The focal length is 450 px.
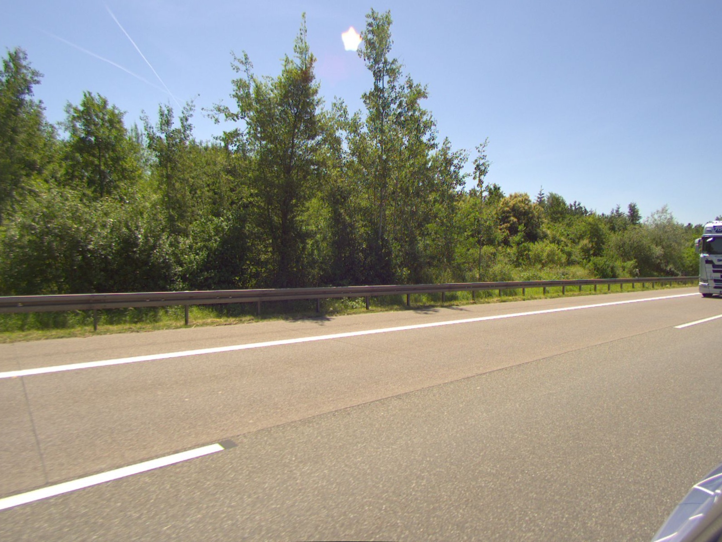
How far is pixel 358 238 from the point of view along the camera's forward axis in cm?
1912

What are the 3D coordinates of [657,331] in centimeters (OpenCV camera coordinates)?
(686, 134, 1057)

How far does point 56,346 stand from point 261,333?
12.0 ft

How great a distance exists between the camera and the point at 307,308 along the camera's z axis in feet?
50.9

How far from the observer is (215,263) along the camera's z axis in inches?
575

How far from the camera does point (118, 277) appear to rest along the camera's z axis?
13.1 metres

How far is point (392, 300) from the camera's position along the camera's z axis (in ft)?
60.2

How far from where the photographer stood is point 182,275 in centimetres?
1436

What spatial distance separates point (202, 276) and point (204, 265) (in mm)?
507

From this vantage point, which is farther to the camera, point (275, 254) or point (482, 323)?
point (275, 254)

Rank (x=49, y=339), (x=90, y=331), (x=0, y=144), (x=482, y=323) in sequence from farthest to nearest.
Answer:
(x=0, y=144) > (x=482, y=323) > (x=90, y=331) > (x=49, y=339)

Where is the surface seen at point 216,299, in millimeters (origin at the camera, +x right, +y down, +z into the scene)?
(-3581, 686, 11045)

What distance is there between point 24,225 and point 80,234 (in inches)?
50.4

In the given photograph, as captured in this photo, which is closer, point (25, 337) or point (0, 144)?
point (25, 337)

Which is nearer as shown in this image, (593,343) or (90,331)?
(593,343)

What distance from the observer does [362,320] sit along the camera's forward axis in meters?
11.9

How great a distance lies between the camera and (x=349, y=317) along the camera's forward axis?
1257 centimetres

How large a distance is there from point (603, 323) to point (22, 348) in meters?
12.8

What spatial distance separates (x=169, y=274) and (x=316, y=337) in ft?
21.9

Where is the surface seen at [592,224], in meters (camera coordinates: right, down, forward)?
(26.73, -5.19, 52.48)

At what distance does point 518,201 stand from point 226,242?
40.7 metres

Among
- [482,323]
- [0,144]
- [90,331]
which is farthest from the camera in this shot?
[0,144]

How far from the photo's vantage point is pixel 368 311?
13783 millimetres
